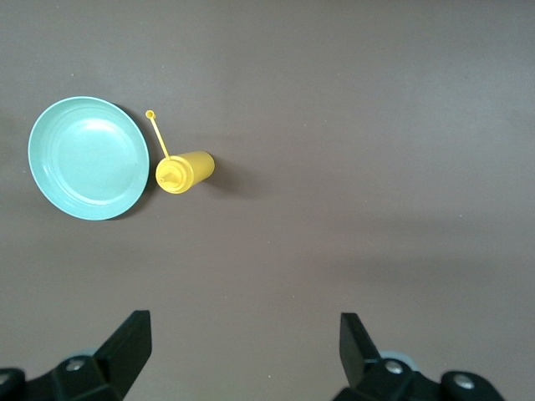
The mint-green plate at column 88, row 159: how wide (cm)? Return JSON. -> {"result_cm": 19.9}
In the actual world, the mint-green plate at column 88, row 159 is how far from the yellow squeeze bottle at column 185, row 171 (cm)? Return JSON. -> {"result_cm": 24.3}
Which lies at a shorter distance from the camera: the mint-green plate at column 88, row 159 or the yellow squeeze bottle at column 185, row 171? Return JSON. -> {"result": "yellow squeeze bottle"}
